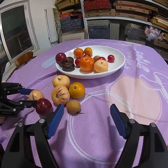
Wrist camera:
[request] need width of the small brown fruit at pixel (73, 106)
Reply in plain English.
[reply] Just about 1.2 inches.
